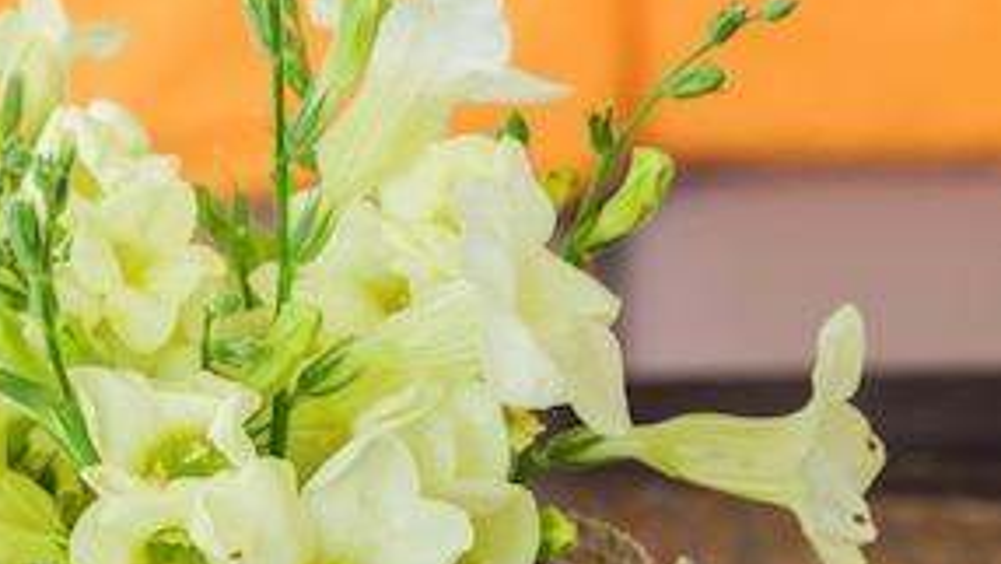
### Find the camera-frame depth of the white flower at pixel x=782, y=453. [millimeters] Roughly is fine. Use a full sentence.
The camera sees the white flower at pixel x=782, y=453 at a depth of 634 mm.

